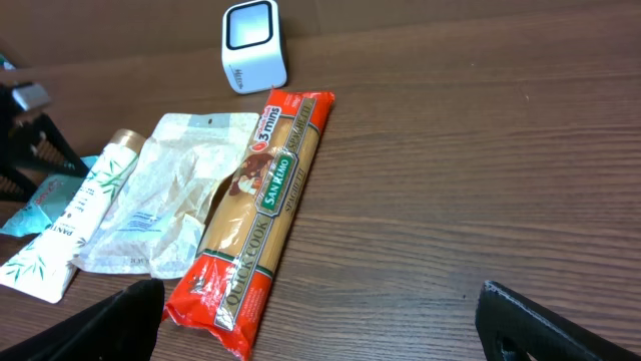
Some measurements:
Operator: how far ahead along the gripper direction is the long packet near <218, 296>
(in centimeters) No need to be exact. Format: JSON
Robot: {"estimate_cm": 13}
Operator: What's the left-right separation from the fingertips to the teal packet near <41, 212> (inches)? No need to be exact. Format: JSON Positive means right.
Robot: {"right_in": -13}
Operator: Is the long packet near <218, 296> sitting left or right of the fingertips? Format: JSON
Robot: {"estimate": "left"}
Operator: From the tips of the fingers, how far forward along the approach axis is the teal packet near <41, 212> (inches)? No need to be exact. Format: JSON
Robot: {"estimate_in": 10}
